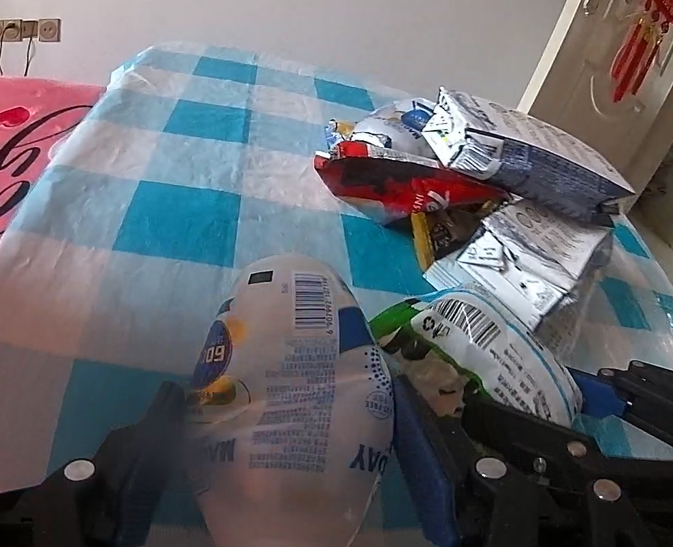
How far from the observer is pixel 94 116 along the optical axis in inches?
8.92

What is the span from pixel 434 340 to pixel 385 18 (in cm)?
134.1

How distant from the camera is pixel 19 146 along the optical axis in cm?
33.4

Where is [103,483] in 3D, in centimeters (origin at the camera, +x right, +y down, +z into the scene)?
(-4.5, 4.2, 6.5)

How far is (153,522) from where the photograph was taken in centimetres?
10.0

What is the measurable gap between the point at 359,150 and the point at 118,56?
4.612 ft

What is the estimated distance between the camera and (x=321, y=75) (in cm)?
39.2

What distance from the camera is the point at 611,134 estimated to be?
3.922 feet

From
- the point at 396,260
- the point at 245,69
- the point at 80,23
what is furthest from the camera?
the point at 80,23

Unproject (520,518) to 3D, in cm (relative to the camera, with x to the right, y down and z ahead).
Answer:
(3.5, 4.4, 6.2)

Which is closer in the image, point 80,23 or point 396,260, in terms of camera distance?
point 396,260

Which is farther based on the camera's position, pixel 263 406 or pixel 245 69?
pixel 245 69

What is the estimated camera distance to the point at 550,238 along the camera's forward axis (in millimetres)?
202

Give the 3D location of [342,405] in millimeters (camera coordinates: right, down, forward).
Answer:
(2, 34, 104)

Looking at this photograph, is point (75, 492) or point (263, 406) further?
point (263, 406)

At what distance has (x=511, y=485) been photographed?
0.071m

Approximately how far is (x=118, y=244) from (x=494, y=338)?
162 mm

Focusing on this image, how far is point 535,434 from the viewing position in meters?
0.113

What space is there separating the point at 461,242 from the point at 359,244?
5.8cm

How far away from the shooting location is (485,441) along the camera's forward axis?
12.6 cm

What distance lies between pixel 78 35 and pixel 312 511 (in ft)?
5.197

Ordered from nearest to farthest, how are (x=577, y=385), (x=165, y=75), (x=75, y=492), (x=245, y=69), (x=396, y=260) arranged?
(x=75, y=492) < (x=577, y=385) < (x=396, y=260) < (x=165, y=75) < (x=245, y=69)
